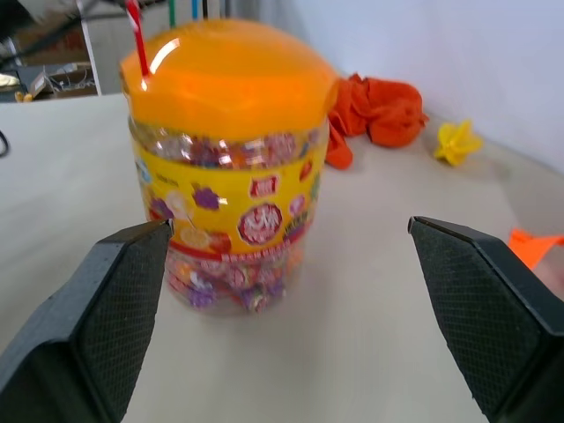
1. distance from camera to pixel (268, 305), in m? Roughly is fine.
From the viewpoint of this photo, pixel (268, 305) is 0.30 m away.
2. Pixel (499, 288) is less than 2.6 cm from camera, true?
no
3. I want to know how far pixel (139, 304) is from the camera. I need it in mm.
Pixel (139, 304) appears at a camera distance of 76 mm.
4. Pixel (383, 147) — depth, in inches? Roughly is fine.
From where the picture was taken, pixel (383, 147) is about 22 in away.
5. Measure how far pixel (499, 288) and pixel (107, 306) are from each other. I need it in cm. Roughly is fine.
The real-world distance between pixel (499, 288) and pixel (107, 306) is approximately 7 cm.
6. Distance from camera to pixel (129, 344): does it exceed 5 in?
no
